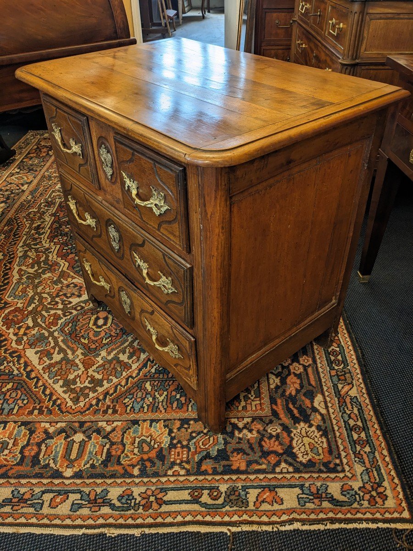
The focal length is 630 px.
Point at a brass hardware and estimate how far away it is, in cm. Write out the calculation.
Position in the image: (153, 200)
Edge pixels: (121, 173), (165, 210)
Span in the image = sqrt((165 - 121)^2 + (210 - 173)^2) = 57 px
Real span ≈ 12.7 cm
Depth = focal length * real span / span in the image = 630 * 12.7 / 57 = 140.4 cm
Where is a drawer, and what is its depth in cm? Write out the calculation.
Position in the image: (133, 253)
Edge pixels: (60, 179), (192, 306)
Span in the image = sqrt((192 - 60)^2 + (306 - 179)^2) = 183 px
Real span ≈ 46.3 cm
Depth = focal length * real span / span in the image = 630 * 46.3 / 183 = 159.4 cm
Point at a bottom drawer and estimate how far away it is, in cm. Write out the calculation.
Position in the image: (140, 315)
Edge pixels: (76, 236), (196, 386)
Span in the image = sqrt((196 - 76)^2 + (386 - 236)^2) = 192 px
Real span ≈ 52.8 cm
Depth = focal length * real span / span in the image = 630 * 52.8 / 192 = 173.2 cm
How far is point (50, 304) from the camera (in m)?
2.165
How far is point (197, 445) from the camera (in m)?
1.651
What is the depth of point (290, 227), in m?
1.464
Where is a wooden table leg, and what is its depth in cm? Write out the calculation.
Position in the image: (378, 213)
Edge pixels: (363, 283), (386, 154)
Span in the image = sqrt((386 - 363)^2 + (283 - 154)^2) = 131 px
Real span ≈ 41.1 cm
Depth = focal length * real span / span in the image = 630 * 41.1 / 131 = 197.7 cm
